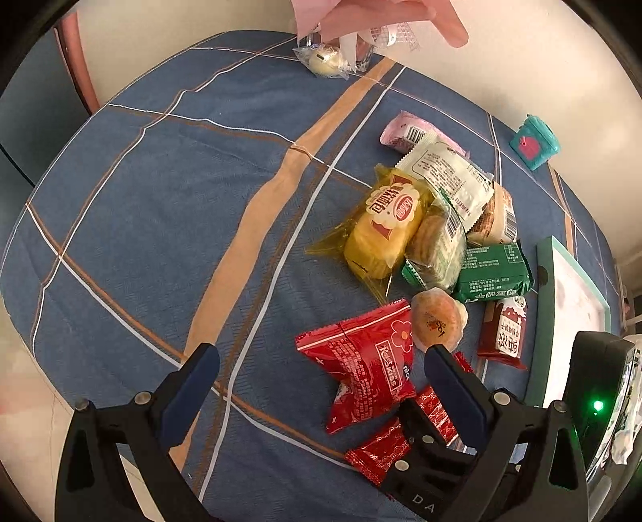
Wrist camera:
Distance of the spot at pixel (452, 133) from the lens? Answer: Approximately 268 millimetres
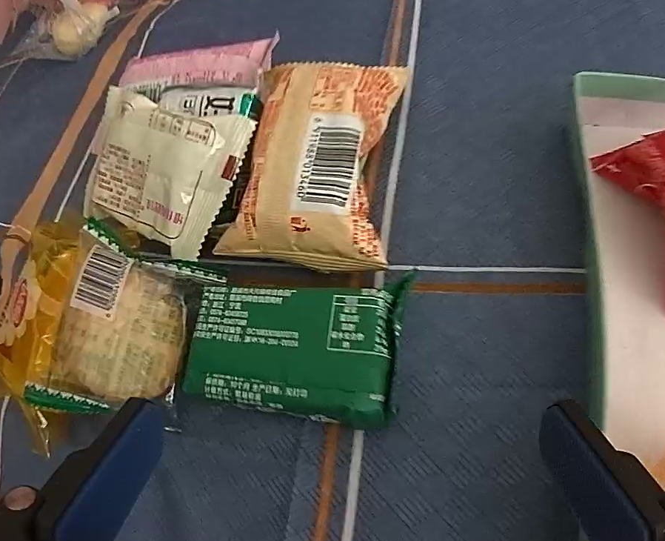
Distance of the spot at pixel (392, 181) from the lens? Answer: Approximately 189 millimetres
